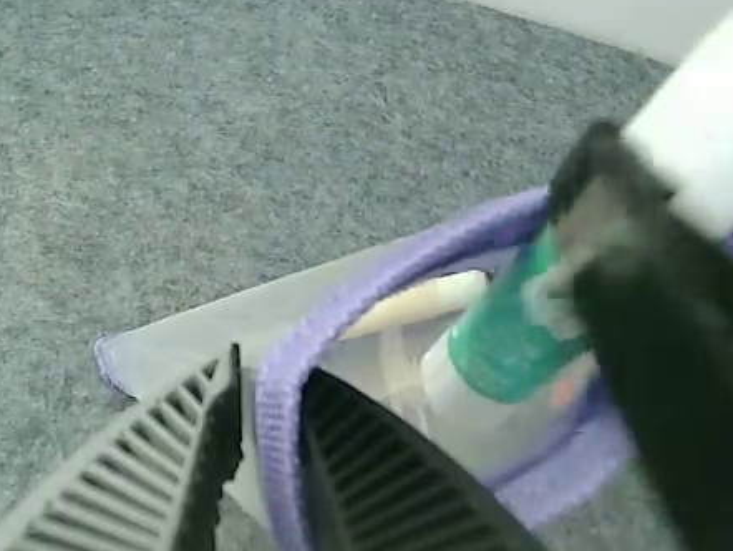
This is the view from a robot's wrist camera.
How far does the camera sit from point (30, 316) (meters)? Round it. Around 0.30 m
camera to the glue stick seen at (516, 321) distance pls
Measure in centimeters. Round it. Around 15 cm
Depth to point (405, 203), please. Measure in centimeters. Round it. Around 37 cm
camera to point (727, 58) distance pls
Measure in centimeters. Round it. Around 12 cm
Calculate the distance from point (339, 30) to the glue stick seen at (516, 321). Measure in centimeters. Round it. Around 29 cm
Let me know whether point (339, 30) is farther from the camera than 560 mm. No
